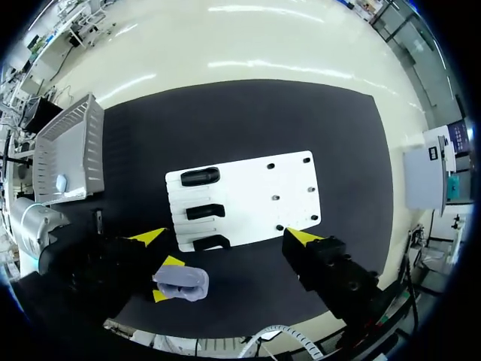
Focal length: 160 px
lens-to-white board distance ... 0.29 m
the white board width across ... 0.15 m
